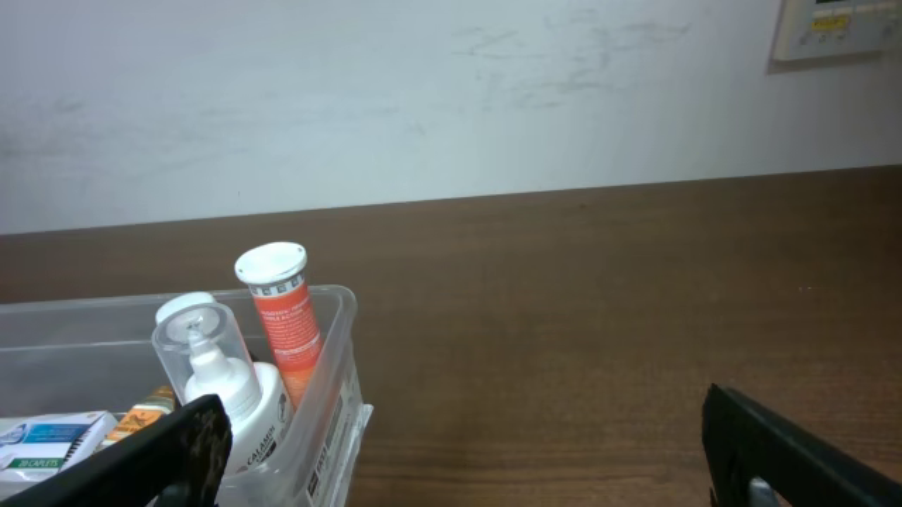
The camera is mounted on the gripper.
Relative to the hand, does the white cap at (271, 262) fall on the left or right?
left
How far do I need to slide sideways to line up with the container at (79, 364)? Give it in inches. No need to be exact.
10 inches left
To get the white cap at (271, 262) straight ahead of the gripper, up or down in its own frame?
down
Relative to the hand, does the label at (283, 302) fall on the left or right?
left
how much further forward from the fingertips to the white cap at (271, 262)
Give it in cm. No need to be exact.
approximately 13 centimetres
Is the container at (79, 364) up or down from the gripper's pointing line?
down
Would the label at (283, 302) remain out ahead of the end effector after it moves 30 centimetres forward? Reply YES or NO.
NO
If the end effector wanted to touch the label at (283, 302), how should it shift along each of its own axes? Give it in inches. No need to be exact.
3 inches left, then 2 inches down, then 5 inches forward
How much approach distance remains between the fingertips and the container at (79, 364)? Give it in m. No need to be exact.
approximately 0.18 metres
